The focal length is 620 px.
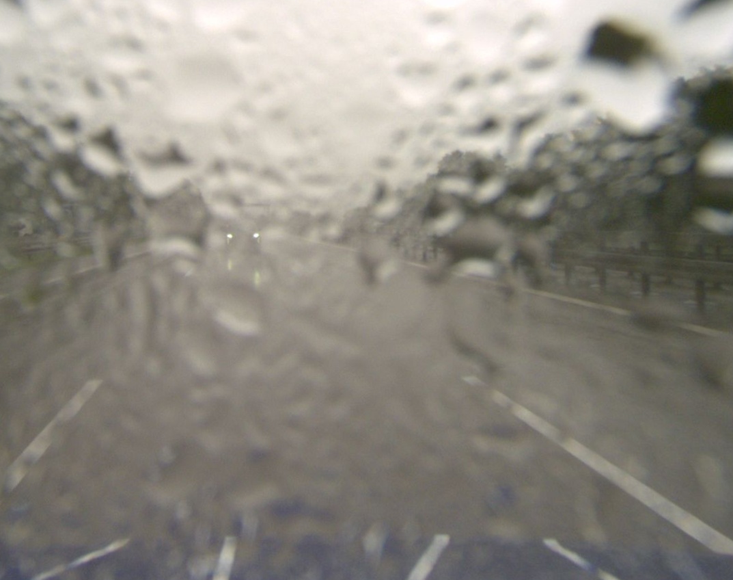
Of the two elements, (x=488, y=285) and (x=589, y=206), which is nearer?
(x=488, y=285)

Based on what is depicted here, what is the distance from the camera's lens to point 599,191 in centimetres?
5611

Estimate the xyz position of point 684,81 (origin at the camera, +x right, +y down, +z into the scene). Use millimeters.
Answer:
(21813, -15201, 49335)

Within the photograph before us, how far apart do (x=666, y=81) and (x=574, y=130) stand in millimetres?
16804

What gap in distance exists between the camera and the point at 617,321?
1062cm

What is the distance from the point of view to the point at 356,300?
43.1ft

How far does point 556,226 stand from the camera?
6416 centimetres

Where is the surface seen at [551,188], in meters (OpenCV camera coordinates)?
(16.32, -9.84, 62.94)

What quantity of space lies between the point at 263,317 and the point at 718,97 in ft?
145

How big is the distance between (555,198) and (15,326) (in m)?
59.5

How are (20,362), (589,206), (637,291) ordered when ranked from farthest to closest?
1. (589,206)
2. (637,291)
3. (20,362)

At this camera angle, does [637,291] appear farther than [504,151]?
No

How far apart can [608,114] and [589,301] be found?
48640mm

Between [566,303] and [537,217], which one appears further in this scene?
[537,217]

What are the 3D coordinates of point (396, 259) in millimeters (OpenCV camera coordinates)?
(817, -1219, 24008)

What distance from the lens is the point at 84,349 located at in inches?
308

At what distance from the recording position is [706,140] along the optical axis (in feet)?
143

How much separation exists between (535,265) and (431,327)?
22.9 feet

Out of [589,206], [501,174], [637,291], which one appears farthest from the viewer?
[501,174]

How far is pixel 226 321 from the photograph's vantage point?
9724 mm

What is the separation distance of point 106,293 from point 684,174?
138 ft

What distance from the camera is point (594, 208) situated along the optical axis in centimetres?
5910

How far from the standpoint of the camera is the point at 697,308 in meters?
11.4
